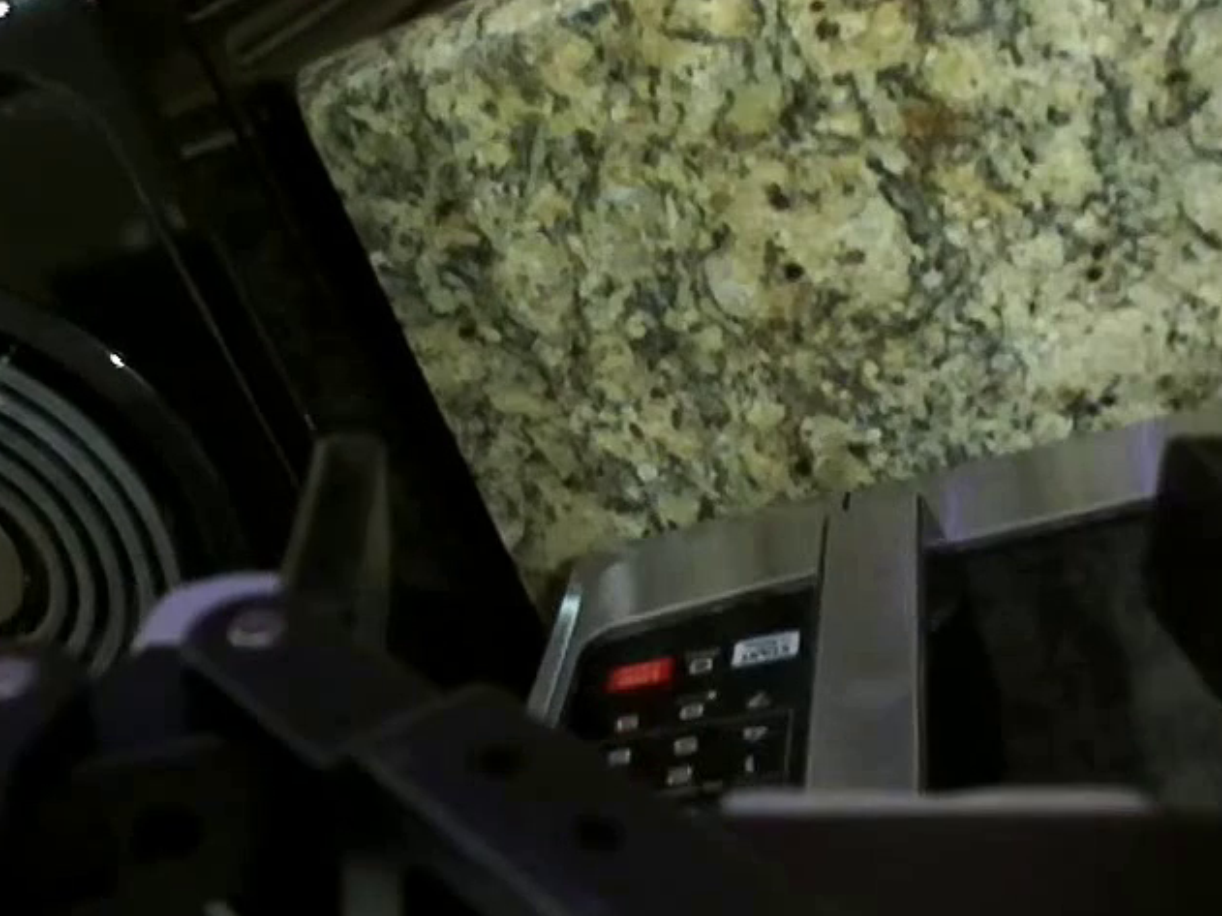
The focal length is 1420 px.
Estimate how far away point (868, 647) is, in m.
0.331
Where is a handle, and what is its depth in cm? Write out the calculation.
Location: (870, 645)
Edge pixels: (816, 637), (924, 637)
Size in pixels = 924 - 816 = 108 px
Physical size ≈ 2.6 cm
Depth = focal length * physical size / size in pixels = 1420 * 2.6 / 108 = 34.2 cm
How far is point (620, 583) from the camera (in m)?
0.477
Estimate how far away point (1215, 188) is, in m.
0.424
